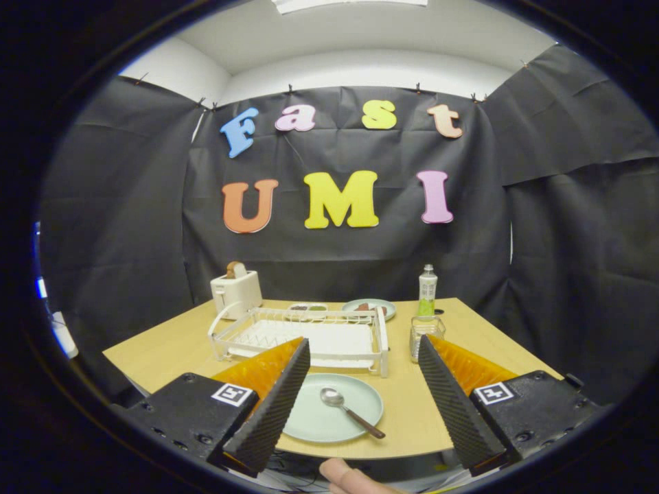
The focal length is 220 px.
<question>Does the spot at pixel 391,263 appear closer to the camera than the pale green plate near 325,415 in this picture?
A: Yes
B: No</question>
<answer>B</answer>
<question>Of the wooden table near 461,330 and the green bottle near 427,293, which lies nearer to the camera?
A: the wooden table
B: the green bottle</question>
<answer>A</answer>
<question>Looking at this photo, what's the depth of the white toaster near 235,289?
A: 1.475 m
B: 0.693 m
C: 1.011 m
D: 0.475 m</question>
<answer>B</answer>
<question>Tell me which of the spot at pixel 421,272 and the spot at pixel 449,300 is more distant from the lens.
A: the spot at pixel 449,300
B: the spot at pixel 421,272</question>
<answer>B</answer>
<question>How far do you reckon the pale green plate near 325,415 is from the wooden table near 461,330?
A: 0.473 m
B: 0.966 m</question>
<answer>A</answer>
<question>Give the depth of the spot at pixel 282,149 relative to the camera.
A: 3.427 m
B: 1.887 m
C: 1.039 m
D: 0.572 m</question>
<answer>C</answer>
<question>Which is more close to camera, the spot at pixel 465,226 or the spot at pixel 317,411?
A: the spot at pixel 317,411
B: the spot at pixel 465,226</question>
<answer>A</answer>
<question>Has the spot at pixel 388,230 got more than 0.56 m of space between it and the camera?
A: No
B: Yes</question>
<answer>B</answer>
